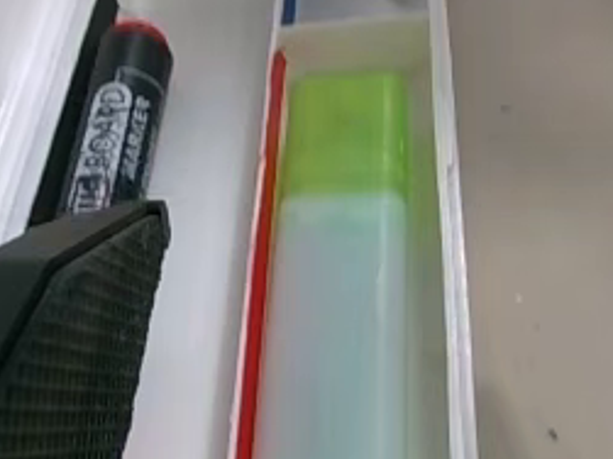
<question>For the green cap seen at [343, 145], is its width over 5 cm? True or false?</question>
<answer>false</answer>
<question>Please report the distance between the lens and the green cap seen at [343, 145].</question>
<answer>~7.8 in</answer>
